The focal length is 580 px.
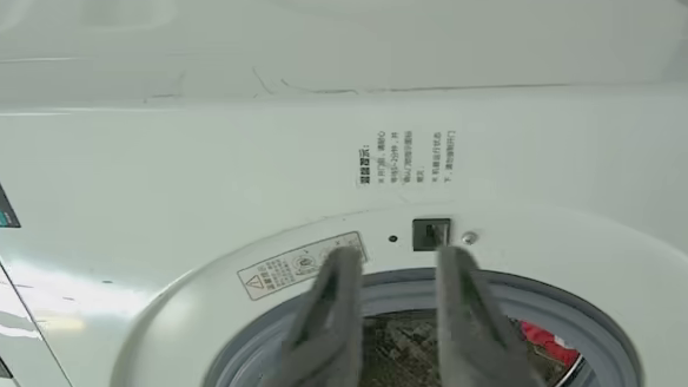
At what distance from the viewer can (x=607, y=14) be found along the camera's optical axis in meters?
0.33

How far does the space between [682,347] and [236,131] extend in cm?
34.1

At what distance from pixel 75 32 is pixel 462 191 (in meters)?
0.23

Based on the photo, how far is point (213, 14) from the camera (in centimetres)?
36.1

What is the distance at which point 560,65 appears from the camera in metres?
0.28

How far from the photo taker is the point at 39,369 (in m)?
0.39

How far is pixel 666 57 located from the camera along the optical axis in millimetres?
279

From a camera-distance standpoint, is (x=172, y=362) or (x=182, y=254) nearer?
(x=182, y=254)

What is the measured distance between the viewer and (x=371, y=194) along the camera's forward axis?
29.5cm

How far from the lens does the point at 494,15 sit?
0.34 metres

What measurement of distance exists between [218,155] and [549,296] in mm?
223

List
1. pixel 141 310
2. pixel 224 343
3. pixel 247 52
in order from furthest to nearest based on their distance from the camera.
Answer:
1. pixel 224 343
2. pixel 141 310
3. pixel 247 52

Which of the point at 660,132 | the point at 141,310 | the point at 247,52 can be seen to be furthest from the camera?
the point at 141,310

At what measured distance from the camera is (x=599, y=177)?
0.28 metres

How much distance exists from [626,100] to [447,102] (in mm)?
83

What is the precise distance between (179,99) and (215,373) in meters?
0.22

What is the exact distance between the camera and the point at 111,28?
13.58 inches

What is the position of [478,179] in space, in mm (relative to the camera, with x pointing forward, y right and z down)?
(287, 67, -7)

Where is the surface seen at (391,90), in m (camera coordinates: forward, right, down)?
(0.266, 0.022, -0.047)

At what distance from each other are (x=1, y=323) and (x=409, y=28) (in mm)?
302

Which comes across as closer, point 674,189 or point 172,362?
point 674,189

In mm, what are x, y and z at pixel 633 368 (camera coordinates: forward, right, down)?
(400, 210, 127)

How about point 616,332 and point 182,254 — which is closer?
point 182,254
